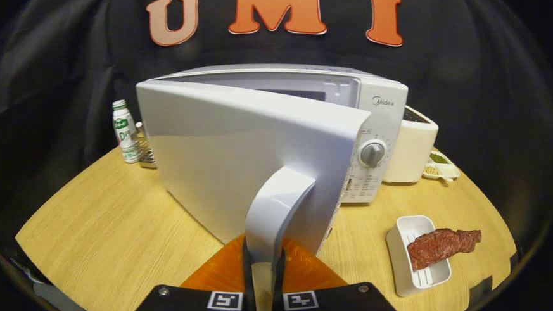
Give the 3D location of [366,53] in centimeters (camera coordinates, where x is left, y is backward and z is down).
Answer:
(-33.4, -61.7, -41.9)

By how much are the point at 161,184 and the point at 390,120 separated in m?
0.469

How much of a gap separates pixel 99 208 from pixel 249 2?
86.0cm

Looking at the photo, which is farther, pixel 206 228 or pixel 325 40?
pixel 325 40

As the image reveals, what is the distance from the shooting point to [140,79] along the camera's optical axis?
0.773m

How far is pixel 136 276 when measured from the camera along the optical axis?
8.00 inches

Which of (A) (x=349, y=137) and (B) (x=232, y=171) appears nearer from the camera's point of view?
(A) (x=349, y=137)

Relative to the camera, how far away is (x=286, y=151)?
115 millimetres

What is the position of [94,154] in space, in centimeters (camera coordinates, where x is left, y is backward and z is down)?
(89.8, -73.4, -0.3)

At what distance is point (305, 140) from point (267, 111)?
29mm

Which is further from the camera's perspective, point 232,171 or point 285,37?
point 285,37

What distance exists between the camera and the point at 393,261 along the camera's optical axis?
0.230 meters

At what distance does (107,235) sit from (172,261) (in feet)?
0.518

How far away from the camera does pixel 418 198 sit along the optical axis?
364 millimetres

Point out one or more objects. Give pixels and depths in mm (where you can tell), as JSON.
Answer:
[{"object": "white microwave", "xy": [382, 106], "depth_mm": 248}, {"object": "wooden table", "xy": [103, 232], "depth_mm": 264}, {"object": "small jar", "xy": [146, 151]}, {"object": "small white tray", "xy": [407, 261], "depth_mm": 193}, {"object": "white appliance", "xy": [412, 147], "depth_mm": 363}, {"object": "white bottle", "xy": [123, 132], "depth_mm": 460}]

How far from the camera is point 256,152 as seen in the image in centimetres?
13.2

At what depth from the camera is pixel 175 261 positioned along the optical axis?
0.245 m

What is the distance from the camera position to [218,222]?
9.29 inches
